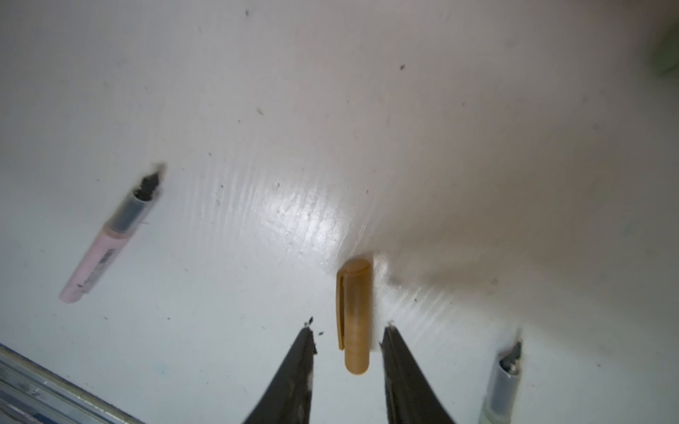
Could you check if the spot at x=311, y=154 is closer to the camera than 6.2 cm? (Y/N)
N
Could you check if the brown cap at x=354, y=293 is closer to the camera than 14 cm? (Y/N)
Y
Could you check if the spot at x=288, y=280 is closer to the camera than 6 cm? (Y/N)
N
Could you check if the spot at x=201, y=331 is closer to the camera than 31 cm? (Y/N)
Y
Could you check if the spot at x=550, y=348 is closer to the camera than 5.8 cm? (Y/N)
N
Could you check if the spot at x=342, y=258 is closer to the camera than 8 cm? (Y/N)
N
